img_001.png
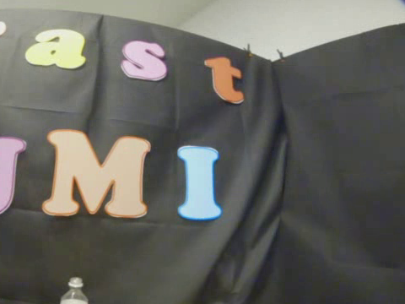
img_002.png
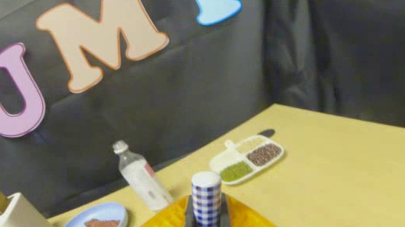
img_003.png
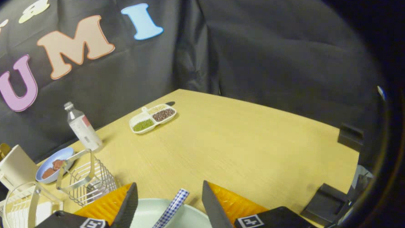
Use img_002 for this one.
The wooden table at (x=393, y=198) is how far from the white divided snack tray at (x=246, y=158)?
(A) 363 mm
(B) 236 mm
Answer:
(A)
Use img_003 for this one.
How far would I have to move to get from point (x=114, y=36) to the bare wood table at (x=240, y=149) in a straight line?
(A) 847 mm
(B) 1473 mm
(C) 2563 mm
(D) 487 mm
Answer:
(A)
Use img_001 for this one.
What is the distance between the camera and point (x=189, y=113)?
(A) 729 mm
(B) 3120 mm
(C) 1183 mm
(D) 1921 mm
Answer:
(C)
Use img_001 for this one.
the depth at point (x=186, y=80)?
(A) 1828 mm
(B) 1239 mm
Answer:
(B)
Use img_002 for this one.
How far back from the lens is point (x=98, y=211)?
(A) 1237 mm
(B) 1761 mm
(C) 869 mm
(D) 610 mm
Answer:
(D)
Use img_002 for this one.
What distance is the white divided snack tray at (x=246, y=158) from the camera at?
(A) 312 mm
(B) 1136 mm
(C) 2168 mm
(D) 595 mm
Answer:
(D)
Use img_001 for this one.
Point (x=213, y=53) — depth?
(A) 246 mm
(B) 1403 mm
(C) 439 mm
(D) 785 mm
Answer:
(B)
